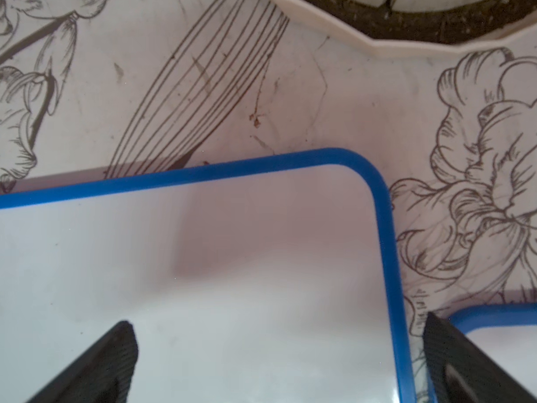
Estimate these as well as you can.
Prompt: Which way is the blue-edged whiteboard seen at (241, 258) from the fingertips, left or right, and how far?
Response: 16 mm left

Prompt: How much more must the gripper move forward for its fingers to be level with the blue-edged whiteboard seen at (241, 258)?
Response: 28 mm

